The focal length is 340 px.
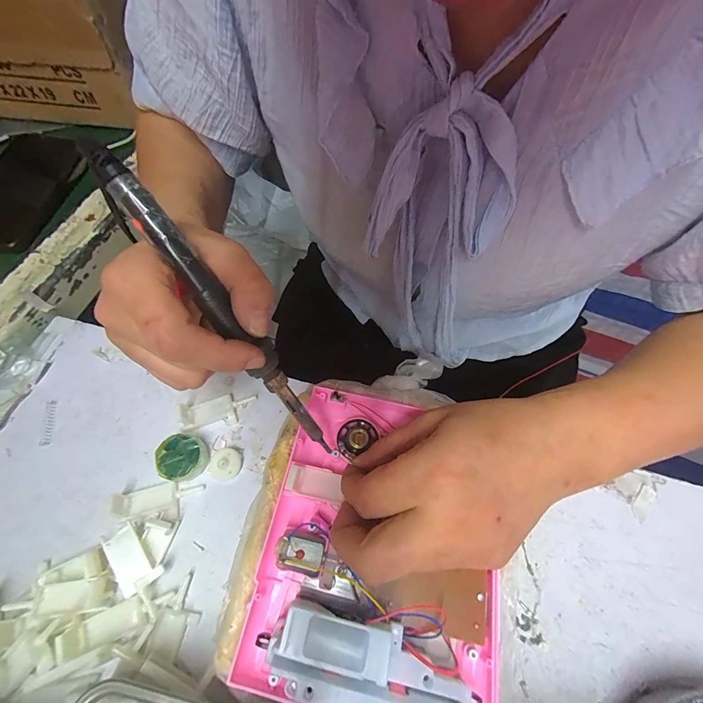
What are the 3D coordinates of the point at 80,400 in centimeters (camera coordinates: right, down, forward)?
(-22.3, 4.0, 27.9)

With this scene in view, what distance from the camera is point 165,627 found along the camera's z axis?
0.677 feet

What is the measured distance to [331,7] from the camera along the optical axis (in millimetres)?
159

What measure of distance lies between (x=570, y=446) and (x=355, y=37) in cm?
23.0

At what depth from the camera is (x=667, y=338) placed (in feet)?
0.777

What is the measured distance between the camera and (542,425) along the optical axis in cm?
17.7

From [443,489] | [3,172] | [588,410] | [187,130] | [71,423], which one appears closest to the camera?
[443,489]

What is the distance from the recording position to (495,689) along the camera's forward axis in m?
0.168

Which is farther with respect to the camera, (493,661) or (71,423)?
(71,423)

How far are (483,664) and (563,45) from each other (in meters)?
0.296

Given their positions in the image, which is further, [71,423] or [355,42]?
[71,423]

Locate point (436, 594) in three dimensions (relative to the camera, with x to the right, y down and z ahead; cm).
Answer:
(4.7, 13.5, 18.9)

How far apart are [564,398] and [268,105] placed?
0.264 m

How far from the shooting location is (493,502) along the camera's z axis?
0.157 meters

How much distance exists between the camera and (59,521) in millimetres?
236

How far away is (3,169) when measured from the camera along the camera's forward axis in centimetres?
38.7

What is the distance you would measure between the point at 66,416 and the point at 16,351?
0.263ft

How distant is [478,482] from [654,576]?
0.605 ft

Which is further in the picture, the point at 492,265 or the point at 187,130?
the point at 187,130

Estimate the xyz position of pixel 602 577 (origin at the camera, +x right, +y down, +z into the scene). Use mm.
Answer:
(168, 151, 227)

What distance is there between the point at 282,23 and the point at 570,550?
0.371 meters

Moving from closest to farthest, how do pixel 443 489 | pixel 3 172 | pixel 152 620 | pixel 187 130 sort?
pixel 443 489, pixel 152 620, pixel 187 130, pixel 3 172

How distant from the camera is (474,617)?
0.603 ft
